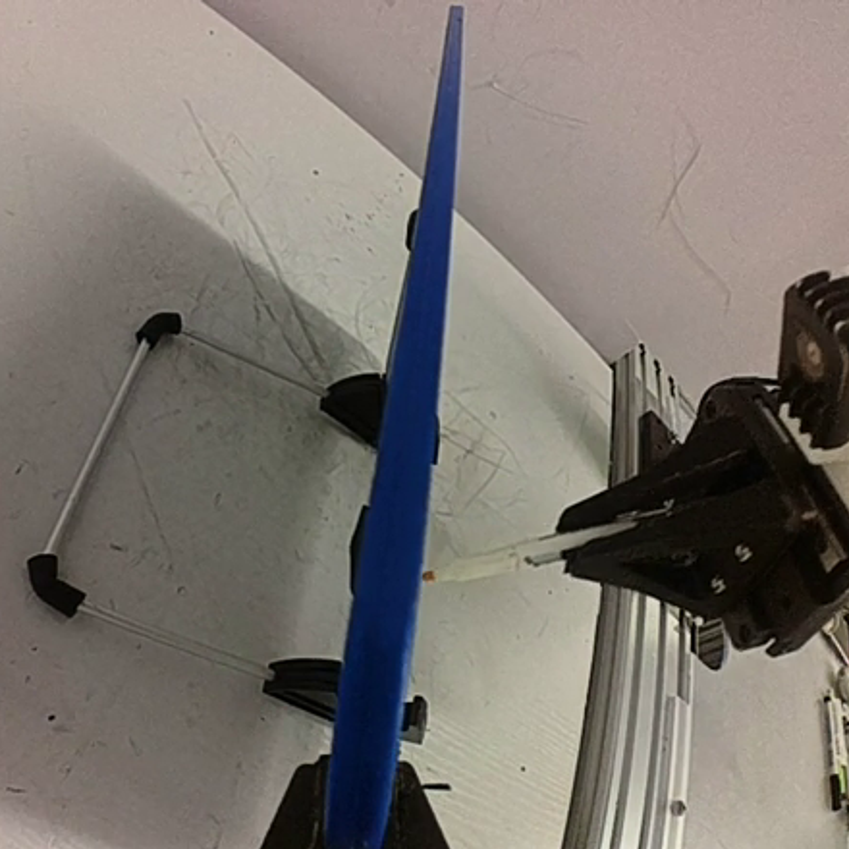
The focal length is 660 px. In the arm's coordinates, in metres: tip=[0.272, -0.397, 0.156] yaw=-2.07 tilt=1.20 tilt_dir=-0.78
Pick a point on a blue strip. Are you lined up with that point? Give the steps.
Blue strip: at (365, 728)
Spot straight below the gripper: (105, 822)
Offset right in the image ≈ -0.024 m (measured parallel to the ground, though from here the point appears right of the landing spot)
Offset up in the image ≈ -0.002 m
Image right, in the arm's axes = (cos(yaw), sin(yaw)) = (cos(-2.07), sin(-2.07)) = (-0.479, -0.878)
Image up, in the arm's axes = (-sin(yaw), cos(yaw)) = (0.878, -0.479)
Move = offset right · image right + offset up · image up = -0.024 · (-0.479, -0.878) + (-0.002) · (0.878, -0.479) = (0.010, 0.022) m
New position = tip + move = (0.272, -0.397) + (0.010, 0.022) = (0.282, -0.375) m
Distance to move = √(0.010² + 0.022²) = 0.024 m
Lined up (within 0.02 m)? 0.024 ≥ 0.02, so no
